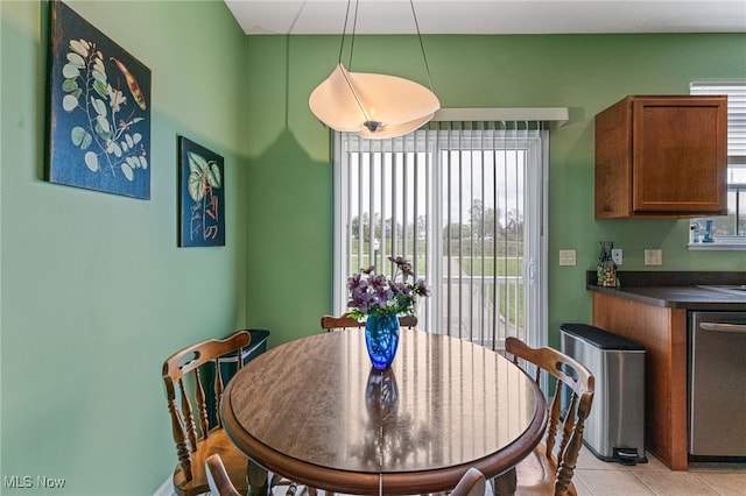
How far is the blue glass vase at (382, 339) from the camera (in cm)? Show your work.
Edge pixels: (382, 315), (382, 370)
Actual size: about 20.1 cm
Size in the image = 370 - 315 = 55 px
Focal length: about 370 px
Distance = focal length * actual size / size in the image = 370 * 20.1 / 55 = 135.2 cm
